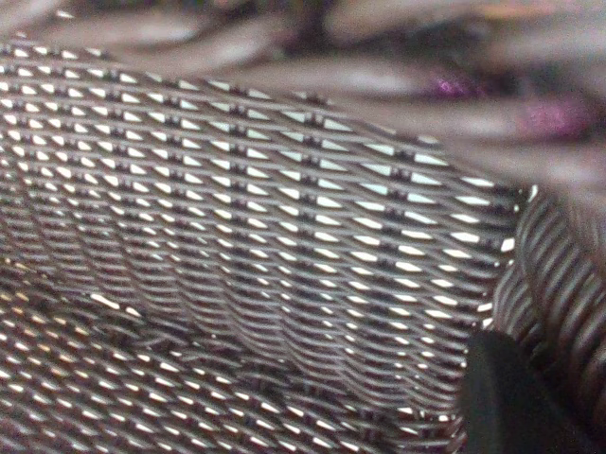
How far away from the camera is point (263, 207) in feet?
0.644

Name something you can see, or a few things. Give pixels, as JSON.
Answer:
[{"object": "weave", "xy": [266, 236]}]

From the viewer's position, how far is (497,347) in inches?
4.63

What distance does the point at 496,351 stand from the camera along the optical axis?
116mm

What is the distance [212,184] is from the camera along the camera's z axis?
0.662 ft

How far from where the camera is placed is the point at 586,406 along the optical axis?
11.2cm

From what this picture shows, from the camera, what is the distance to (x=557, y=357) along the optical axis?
0.392 feet

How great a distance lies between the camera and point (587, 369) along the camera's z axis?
0.112m

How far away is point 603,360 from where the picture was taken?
110mm
